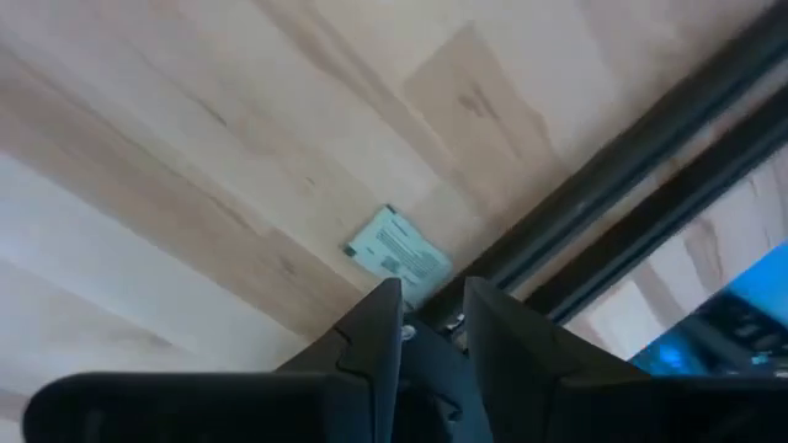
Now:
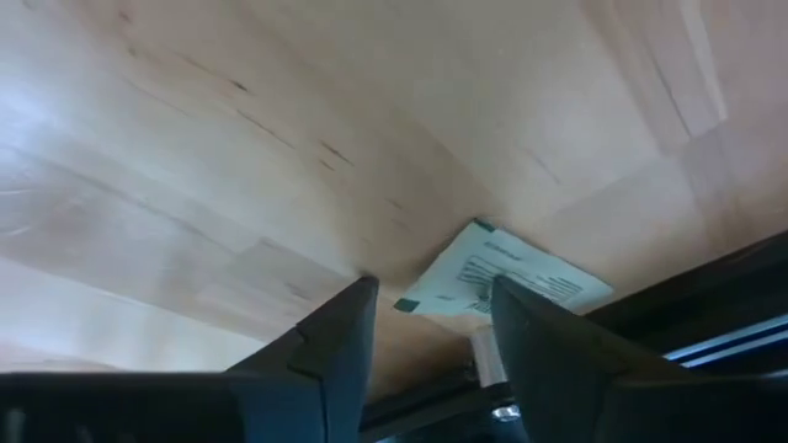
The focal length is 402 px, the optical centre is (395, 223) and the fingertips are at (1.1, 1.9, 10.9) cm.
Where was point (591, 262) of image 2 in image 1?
[438, 241]
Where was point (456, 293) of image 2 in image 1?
[377, 248]
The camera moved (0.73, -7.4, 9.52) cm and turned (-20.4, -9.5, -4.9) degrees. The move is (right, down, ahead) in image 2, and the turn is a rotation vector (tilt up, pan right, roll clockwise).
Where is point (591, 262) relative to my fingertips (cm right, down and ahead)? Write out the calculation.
Same point in image 1: (438, 241)
Lens distortion: small
With the camera's turn undone = (438, 241) rotated by (20.4, 9.5, 4.9) degrees = (516, 99)
Parallax in y = 99 - 262 = -163 px
Pixels from centre = 99 - 223 = -124 px
Depth = (focal length · move down - pixels from centre · move ahead) / parallax = (402 · (-7.4) - (-124) · 9.52) / (-163) = (-2974.8 - (-1180.48)) / (-163) = -1794.32 / (-163) = 11.0 cm
Right of the camera = (x - centre x) · depth / focal length = (591 - 395) · 11.0 / 402 = 5.4 cm
Down from the camera = (y - centre y) · depth / focal length = (262 - 223) · 11.0 / 402 = 1.1 cm
From the fingertips = (right, down, depth) - fingertips = (5.4, 1.1, 11.0) - (1.1, 1.9, 10.9) = (4.3, -0.8, 0.1) cm
Between the fingers? maybe
